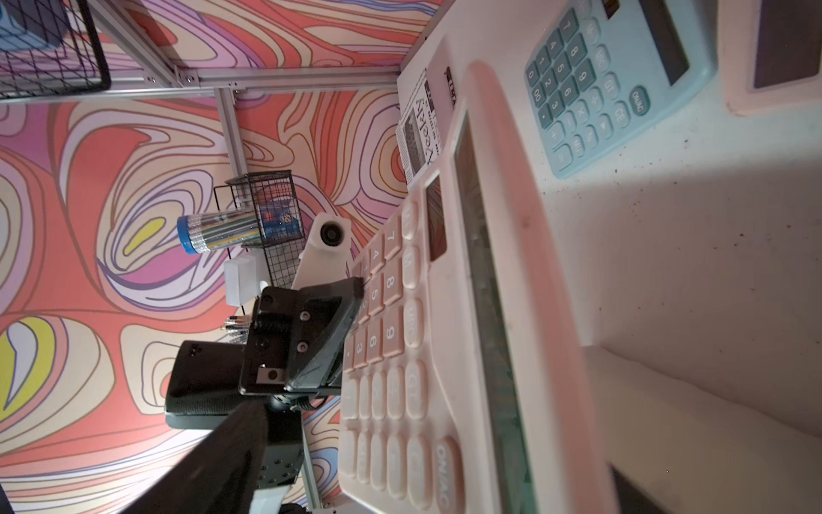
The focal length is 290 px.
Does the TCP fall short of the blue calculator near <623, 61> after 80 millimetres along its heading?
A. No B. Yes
B
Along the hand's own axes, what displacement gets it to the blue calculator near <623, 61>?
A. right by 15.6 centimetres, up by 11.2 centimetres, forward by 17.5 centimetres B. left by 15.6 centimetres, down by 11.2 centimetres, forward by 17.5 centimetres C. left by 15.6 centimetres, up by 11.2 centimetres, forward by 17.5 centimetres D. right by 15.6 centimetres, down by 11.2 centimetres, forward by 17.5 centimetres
A
